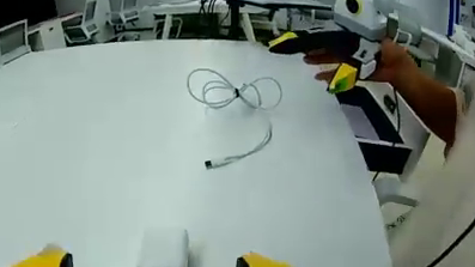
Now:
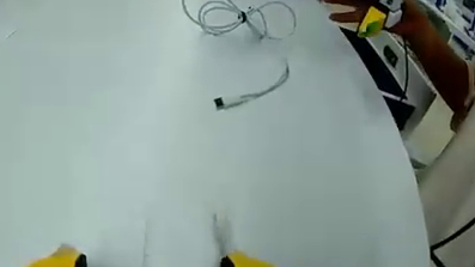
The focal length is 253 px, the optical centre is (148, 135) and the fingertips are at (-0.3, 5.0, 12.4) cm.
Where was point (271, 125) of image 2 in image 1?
[248, 178]
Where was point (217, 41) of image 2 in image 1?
[216, 113]
